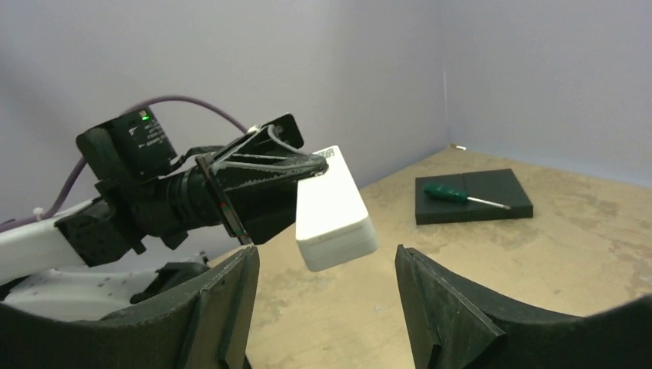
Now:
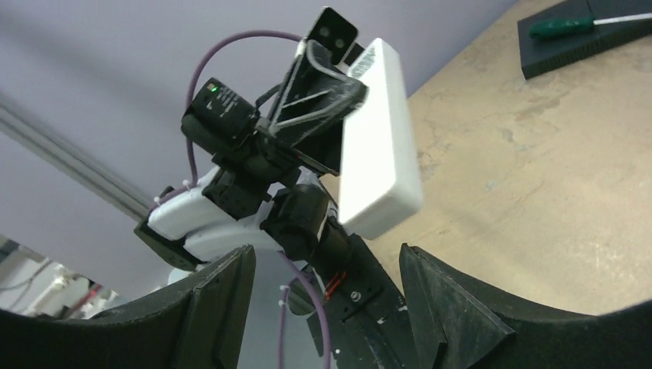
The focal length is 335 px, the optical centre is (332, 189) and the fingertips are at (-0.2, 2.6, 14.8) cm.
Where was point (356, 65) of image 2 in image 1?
[316, 153]
